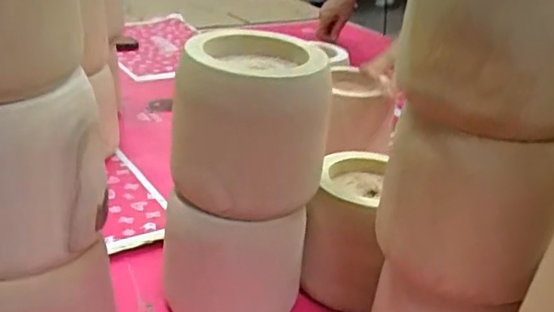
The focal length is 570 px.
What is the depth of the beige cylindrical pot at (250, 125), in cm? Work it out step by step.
Edges: (247, 29), (247, 221)
Actual size ≈ 16.8 cm
Size in pixels = 221 - 29 = 192 px
Depth = focal length × actual size / size in pixels = 570 × 16.8 / 192 = 49.9 cm
